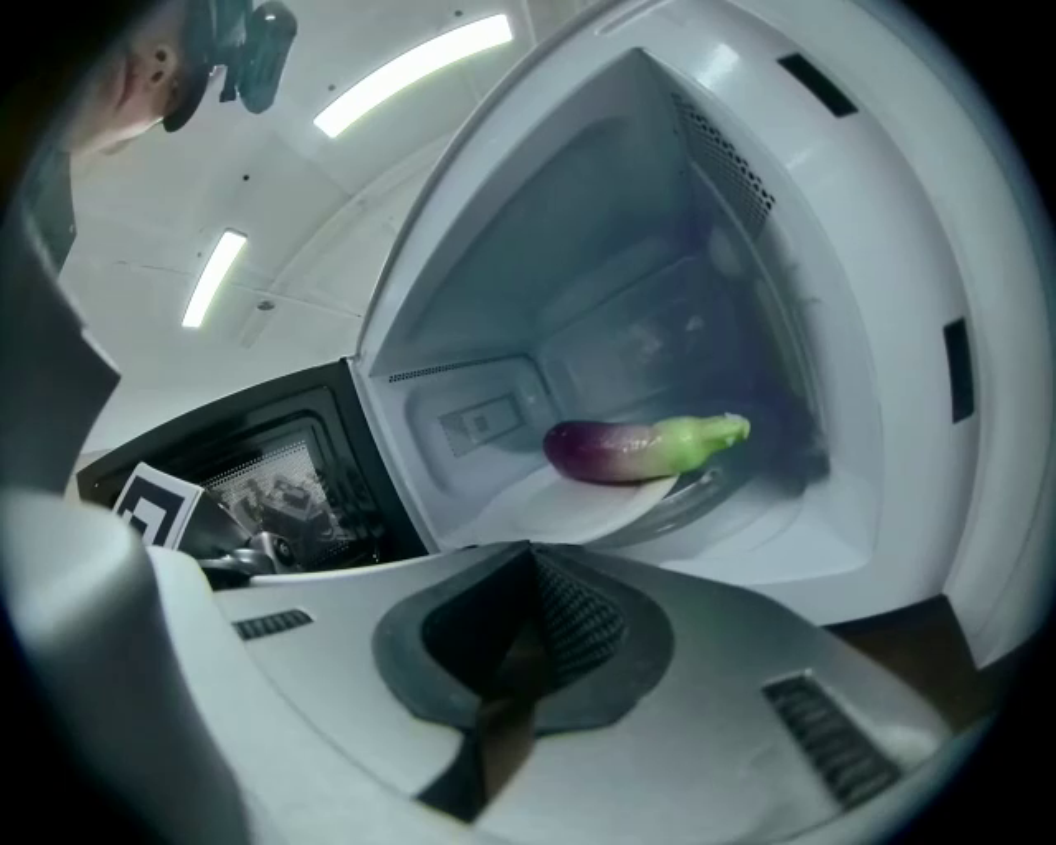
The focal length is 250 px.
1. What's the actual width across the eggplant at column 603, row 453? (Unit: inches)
1.3 inches
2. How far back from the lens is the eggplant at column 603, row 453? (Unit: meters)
0.161 meters
